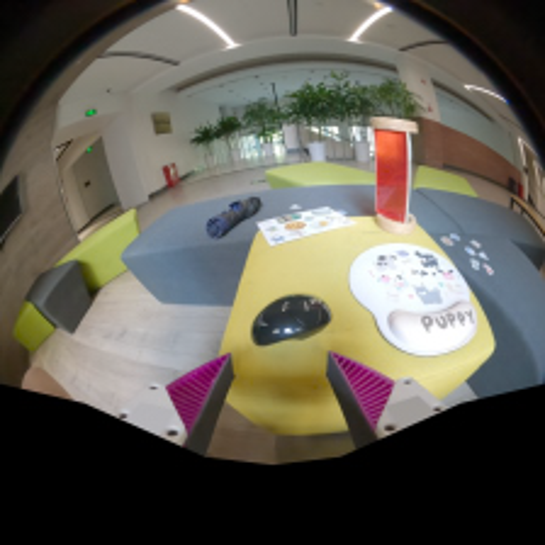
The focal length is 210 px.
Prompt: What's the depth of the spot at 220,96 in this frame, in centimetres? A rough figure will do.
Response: approximately 493 centimetres

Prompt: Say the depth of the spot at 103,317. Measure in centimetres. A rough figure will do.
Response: approximately 99 centimetres

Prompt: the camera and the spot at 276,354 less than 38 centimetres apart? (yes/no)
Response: yes

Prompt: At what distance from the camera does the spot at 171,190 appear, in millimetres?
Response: approximately 4226 millimetres

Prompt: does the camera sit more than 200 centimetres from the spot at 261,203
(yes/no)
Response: no

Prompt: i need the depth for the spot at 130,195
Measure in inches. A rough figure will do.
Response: approximately 151 inches

